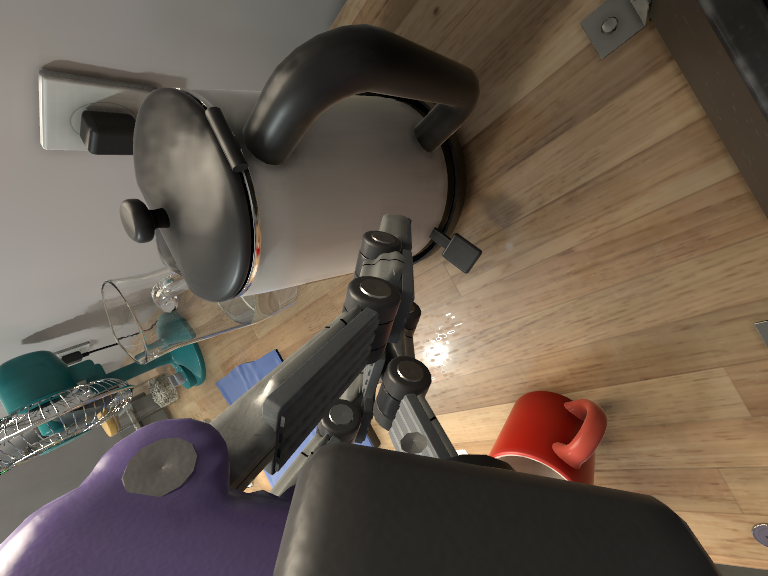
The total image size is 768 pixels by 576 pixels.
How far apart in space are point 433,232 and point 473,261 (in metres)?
0.045

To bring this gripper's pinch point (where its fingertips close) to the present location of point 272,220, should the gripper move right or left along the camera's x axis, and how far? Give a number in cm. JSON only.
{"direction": "left", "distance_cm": 5.6}

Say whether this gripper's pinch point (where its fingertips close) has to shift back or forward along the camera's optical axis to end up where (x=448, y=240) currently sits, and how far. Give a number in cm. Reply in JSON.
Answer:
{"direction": "forward", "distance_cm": 13.5}

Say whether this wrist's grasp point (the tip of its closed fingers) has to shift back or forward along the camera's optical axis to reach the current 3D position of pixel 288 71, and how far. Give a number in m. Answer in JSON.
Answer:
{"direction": "back", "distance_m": 0.027}

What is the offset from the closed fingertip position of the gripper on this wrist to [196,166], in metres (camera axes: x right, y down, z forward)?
(-0.089, -0.064, 0.002)

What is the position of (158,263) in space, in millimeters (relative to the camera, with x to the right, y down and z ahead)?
(-452, -49, 651)

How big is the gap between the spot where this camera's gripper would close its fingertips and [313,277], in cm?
8.8

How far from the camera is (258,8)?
0.939ft

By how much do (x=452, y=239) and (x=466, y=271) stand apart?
3.1 cm

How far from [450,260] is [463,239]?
0.023 meters

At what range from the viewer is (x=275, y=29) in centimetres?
31.3

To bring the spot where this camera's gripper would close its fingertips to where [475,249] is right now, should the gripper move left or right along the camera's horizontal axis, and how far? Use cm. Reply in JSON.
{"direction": "right", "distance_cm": 7.9}

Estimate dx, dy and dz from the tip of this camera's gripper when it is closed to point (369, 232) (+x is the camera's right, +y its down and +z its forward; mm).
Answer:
(-4, -26, -34)

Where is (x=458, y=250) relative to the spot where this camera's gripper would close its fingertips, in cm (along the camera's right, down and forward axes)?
(6.7, -3.9, 13.1)

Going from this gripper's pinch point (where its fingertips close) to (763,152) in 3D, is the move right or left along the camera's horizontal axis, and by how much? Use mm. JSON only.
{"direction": "right", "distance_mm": 180}

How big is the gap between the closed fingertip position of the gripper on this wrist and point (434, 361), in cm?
26.1

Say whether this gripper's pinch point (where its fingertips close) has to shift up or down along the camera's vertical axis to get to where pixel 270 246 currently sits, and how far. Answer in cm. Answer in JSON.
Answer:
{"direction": "up", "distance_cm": 2.8}

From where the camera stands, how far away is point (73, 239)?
0.447 meters

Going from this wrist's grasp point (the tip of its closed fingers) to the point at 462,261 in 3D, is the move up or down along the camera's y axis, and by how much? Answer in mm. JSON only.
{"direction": "up", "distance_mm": 29}

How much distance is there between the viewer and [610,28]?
0.217 m
